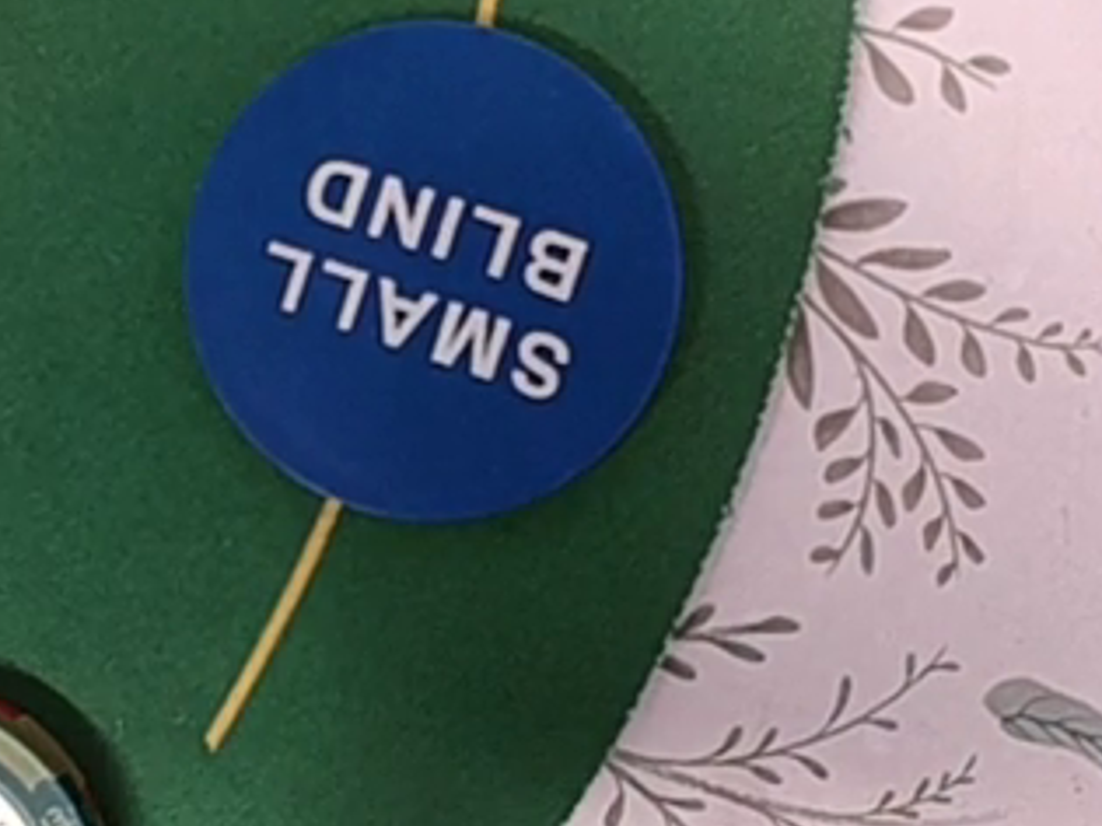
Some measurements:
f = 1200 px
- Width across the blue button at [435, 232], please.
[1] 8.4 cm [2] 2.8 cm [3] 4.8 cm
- [3] 4.8 cm
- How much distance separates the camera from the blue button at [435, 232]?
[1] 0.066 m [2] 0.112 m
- [2] 0.112 m
